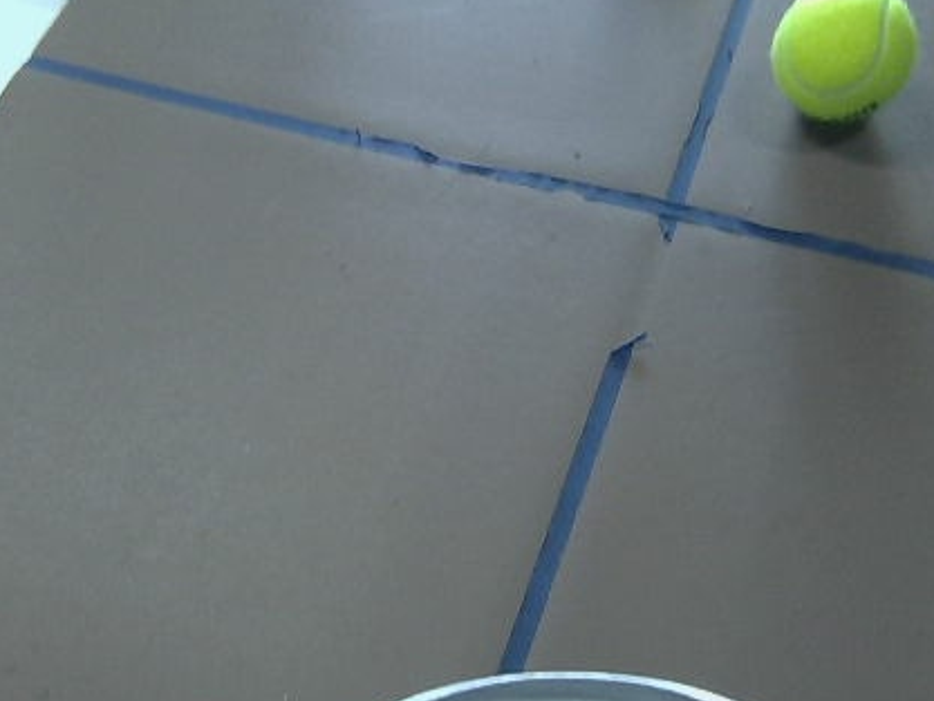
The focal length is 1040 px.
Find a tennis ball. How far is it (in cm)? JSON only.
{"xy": [845, 48], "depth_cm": 50.9}
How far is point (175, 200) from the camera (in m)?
0.570
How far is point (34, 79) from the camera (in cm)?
62.2
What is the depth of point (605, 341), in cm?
50.3
